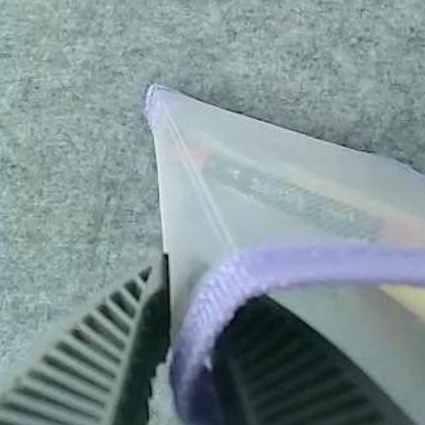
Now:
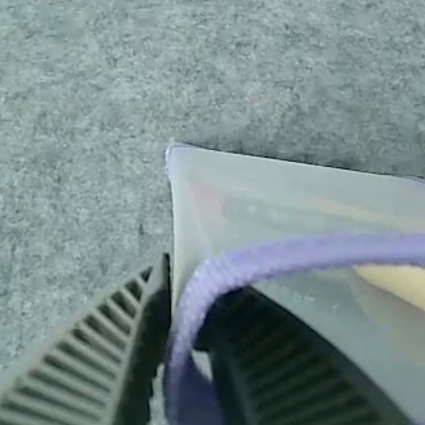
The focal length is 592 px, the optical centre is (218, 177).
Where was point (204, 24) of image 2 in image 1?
[328, 13]
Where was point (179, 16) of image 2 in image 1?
[304, 1]
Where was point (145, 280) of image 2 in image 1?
on the gripper
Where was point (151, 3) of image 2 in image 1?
out of view
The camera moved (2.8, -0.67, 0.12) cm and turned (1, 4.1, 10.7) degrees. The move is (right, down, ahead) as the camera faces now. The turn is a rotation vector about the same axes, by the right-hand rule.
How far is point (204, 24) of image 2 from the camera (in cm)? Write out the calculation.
Match in image 1: (328, 13)
Lens distortion: small
With the camera's turn undone = (328, 13) rotated by (-1, -4.1, -10.7) degrees = (254, 12)
Parallax in x = 254 - 204 = 50 px
Pixels from centre = 254 - 218 = 36 px
Depth = (focal length · move right - pixels from centre · move ahead) / parallax = (592 · 2.8 - 36 · 0.12) / 50 = (1657.6 - 4.32) / 50 = 1653.28 / 50 = 33.1 cm
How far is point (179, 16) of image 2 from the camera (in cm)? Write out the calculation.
Match in image 1: (304, 1)
Lens distortion: small
With the camera's turn undone = (304, 1) rotated by (-1, -4.1, -10.7) degrees = (228, 4)
Parallax in x = 228 - 179 = 49 px
Pixels from centre = 228 - 218 = 10 px
Depth = (focal length · move right - pixels from centre · move ahead) / parallax = (592 · 2.8 - 10 · 0.12) / 49 = (1657.6 - 1.2) / 49 = 1656.4 / 49 = 33.8 cm
